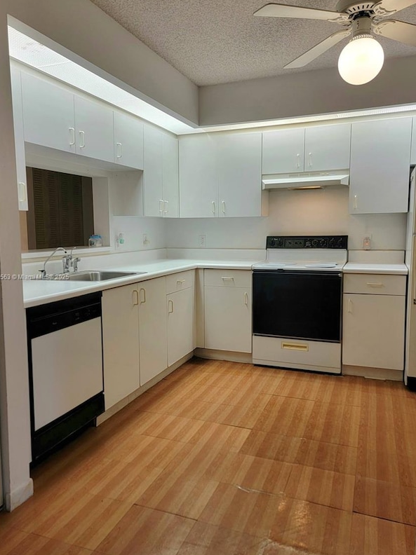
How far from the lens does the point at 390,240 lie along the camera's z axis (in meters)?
3.94

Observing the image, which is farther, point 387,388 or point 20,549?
point 387,388

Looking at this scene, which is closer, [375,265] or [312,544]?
[312,544]

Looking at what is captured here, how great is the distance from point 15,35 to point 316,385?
3137 millimetres

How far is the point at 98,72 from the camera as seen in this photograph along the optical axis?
244 centimetres

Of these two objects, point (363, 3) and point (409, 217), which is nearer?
point (363, 3)

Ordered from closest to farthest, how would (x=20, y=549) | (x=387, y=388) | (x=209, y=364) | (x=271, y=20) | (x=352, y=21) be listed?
(x=20, y=549) → (x=352, y=21) → (x=271, y=20) → (x=387, y=388) → (x=209, y=364)

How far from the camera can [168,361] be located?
352cm

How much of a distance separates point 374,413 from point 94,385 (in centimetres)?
192

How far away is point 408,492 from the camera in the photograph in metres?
2.03

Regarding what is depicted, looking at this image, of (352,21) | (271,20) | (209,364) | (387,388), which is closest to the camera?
(352,21)

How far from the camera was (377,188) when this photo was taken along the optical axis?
3706 mm

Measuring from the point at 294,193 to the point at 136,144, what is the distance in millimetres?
1667

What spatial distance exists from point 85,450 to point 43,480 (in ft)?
1.05

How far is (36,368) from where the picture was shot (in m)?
2.07

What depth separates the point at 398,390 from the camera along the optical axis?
3.30 meters

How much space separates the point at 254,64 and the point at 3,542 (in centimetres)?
328

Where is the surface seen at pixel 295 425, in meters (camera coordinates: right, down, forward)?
(0.58, 0.98, 2.74)

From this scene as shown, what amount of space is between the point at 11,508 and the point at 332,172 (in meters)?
3.51

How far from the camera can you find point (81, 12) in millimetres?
2188

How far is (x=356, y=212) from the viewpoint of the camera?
12.4 ft

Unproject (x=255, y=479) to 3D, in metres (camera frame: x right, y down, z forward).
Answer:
(0.25, 1.05, 2.15)

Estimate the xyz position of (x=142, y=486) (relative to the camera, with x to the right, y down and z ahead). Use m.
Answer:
(-0.33, 1.06, 2.08)
